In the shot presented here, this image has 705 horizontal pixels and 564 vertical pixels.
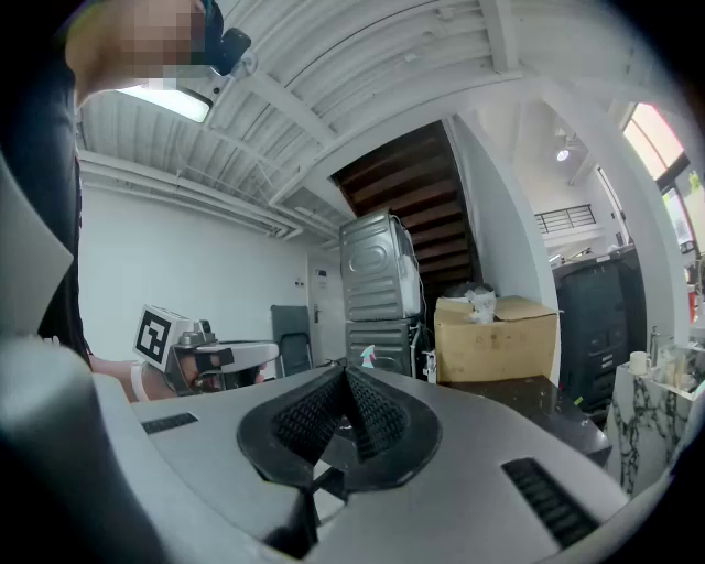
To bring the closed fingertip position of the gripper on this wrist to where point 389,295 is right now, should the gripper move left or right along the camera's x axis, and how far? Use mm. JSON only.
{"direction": "right", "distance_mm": 267}

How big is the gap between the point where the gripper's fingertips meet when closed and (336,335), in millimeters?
3265

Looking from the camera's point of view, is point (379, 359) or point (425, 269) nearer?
point (379, 359)

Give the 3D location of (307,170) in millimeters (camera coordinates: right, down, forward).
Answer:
(-434, -1108, 1445)

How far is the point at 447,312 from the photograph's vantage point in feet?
3.298

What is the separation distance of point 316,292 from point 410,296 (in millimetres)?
2175

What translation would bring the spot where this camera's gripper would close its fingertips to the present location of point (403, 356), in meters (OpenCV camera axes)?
(0.348, 0.436, 0.903)

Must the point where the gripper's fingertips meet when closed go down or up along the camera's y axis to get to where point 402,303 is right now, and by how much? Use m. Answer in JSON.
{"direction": "down", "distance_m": 0.092}

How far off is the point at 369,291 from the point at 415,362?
1.927 ft

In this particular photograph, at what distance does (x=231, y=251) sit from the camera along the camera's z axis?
75.25 inches

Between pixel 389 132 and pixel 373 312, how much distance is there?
152.2 cm

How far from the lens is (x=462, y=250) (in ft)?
6.624

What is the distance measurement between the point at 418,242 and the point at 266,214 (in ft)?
6.737

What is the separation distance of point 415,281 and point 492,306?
61.0 centimetres

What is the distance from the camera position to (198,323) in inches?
7.64

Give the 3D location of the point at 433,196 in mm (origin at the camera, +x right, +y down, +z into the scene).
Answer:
(907, -944, 1619)

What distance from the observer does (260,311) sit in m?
2.089

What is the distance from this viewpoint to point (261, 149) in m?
1.336

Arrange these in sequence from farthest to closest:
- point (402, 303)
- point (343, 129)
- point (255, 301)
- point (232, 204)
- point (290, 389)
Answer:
point (255, 301), point (232, 204), point (343, 129), point (402, 303), point (290, 389)

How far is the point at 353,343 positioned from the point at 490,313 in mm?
931

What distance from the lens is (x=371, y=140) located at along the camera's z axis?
1.217 metres

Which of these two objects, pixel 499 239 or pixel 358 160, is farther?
pixel 358 160

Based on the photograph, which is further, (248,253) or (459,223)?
(248,253)

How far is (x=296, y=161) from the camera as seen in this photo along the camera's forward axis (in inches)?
62.02

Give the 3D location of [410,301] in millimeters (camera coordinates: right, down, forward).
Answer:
(401, 134, 1096)

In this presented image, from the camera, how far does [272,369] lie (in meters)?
1.972

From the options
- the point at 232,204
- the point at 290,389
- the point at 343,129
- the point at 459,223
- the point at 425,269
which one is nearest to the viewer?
the point at 290,389
